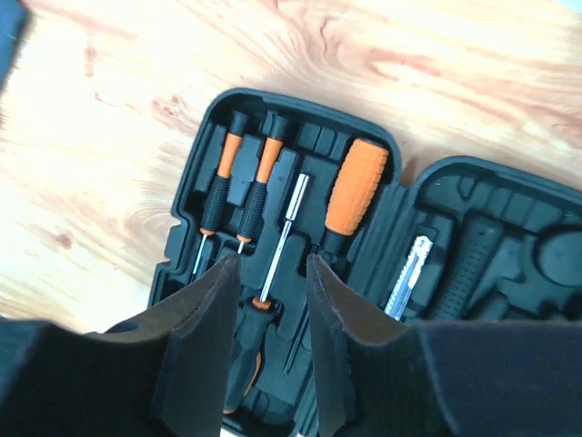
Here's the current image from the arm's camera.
[request] Tell me the distance between the camera and the point at (250, 263). (in centimetres) Format: JSON
[reply] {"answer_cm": 26.4}
[request] Give the depth of the point at (142, 304) relative to the camera. (in centimetres) Format: JSON
[reply] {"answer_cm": 32.3}
[request] Can you tell how far the point at (551, 20) is from the camera (centimetres)? Format: JSON
[reply] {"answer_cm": 21.8}
[request] How far from the camera would you say the point at (157, 58) is (centimetres)? Format: JSON
[reply] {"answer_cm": 28.8}
[request] what is distance of the point at (329, 24) to the camera
(in centimetres) Format: JSON
[reply] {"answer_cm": 25.1}
[request] What's the depth of the point at (266, 418) in this frame (centimetres)? Format: JSON
[reply] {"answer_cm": 29.1}
[request] Tell me if the point at (446, 188) is beyond 40 centimetres from the camera. Format: JSON
[reply] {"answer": false}
[request] Calculate the distance from the point at (551, 20) to the point at (266, 418). (in centimetres) Format: JSON
[reply] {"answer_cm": 34.9}
